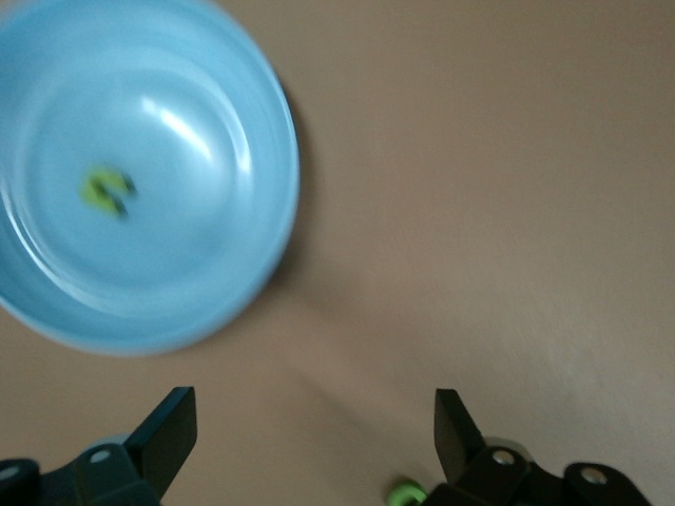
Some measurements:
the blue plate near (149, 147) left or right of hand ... left
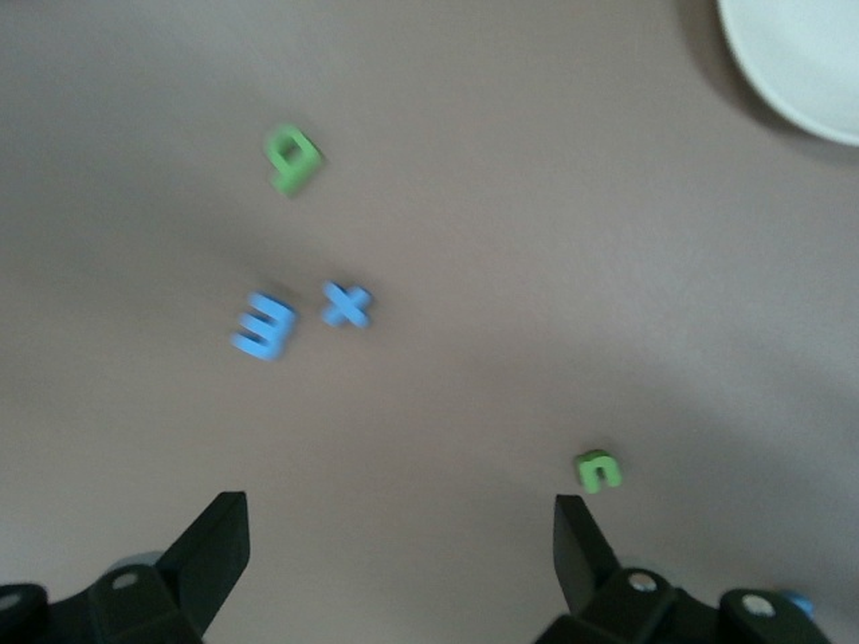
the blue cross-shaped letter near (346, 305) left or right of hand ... left
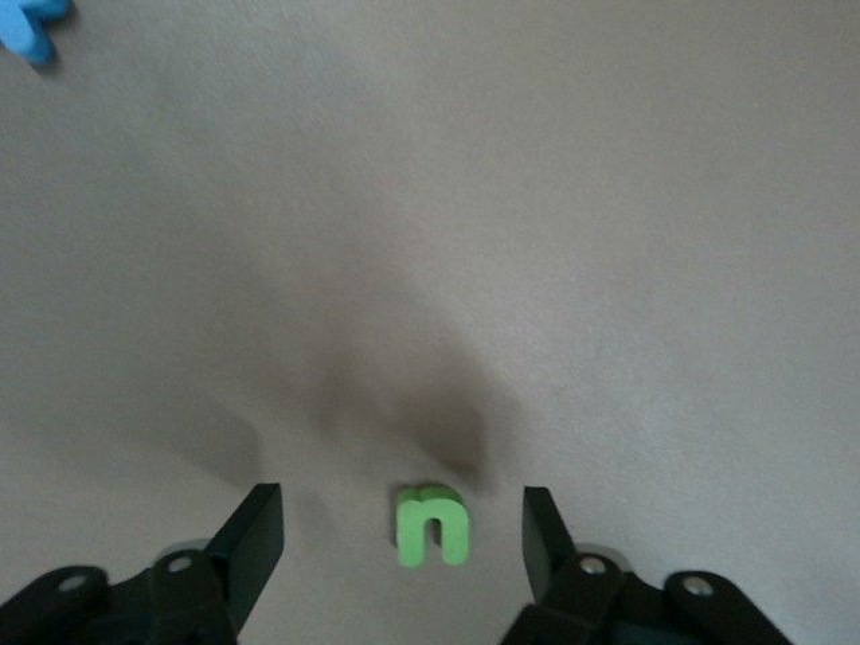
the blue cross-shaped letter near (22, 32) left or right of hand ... left
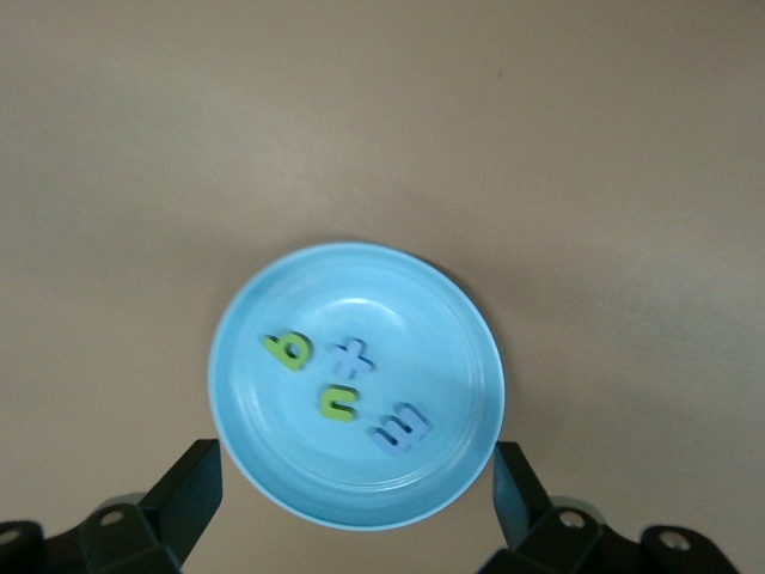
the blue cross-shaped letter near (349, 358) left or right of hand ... left
